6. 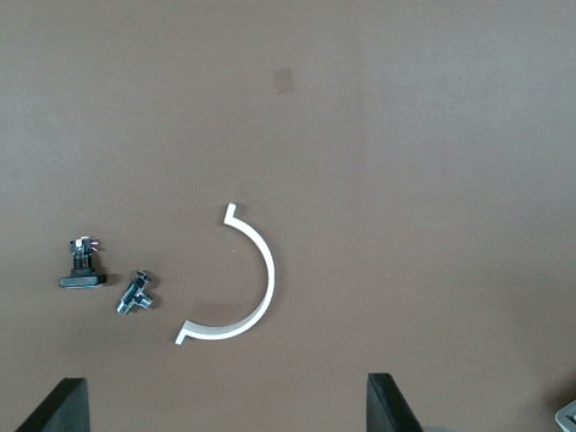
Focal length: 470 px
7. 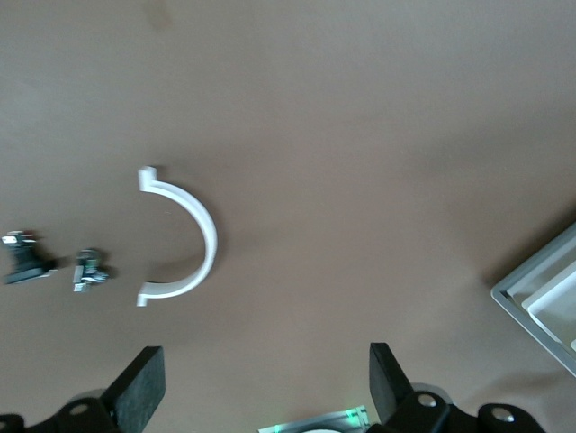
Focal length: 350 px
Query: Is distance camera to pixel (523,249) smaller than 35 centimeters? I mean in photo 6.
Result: nope
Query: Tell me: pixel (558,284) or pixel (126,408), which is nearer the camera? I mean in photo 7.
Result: pixel (126,408)
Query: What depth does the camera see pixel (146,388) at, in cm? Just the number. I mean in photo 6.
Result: 62.6
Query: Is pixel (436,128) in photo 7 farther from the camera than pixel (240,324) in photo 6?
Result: nope
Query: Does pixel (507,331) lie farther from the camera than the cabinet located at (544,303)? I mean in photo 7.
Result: yep
